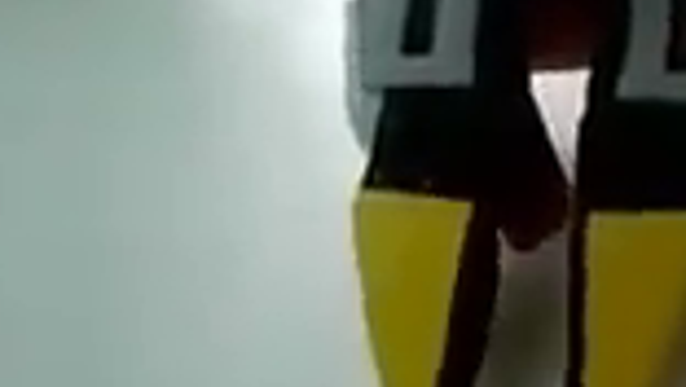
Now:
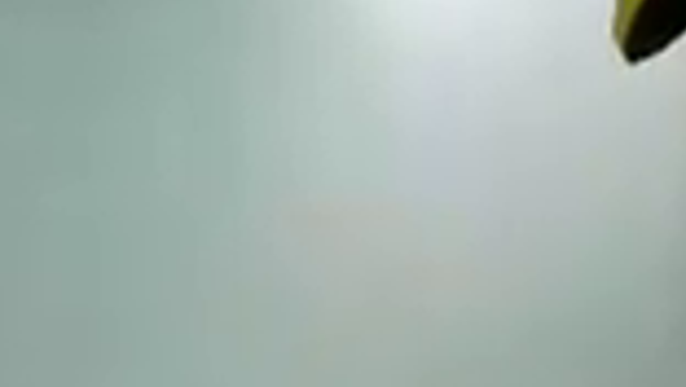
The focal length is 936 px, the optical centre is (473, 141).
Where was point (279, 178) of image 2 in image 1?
[145, 217]
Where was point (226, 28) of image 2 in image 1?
[136, 93]
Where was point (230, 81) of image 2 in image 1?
[127, 137]
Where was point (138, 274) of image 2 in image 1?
[7, 283]
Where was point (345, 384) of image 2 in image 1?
[152, 382]
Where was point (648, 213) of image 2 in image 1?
hidden
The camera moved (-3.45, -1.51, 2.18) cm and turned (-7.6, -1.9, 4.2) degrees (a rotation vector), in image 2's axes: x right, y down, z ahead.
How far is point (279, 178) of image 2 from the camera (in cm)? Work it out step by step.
In image 1: (145, 217)
Lens distortion: too large to triangulate
Depth by eye ~ 23.5 cm
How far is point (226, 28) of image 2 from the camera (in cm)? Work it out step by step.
In image 1: (136, 93)
Lens distortion: too large to triangulate
Depth by eye ~ 32.8 cm
